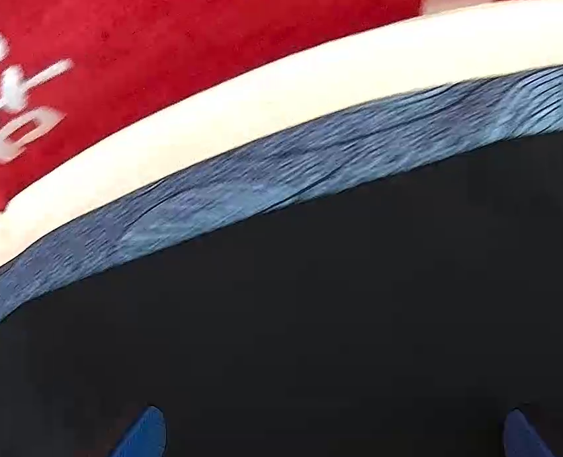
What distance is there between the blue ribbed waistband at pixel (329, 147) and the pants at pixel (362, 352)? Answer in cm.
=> About 8.5 cm.
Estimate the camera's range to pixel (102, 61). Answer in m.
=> About 0.191 m.
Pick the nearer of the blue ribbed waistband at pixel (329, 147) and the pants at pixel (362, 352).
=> The pants.
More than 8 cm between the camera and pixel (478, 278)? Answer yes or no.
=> Yes.
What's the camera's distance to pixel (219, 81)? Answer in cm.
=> About 21.6 cm.
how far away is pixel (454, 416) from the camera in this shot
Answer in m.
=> About 0.114 m.
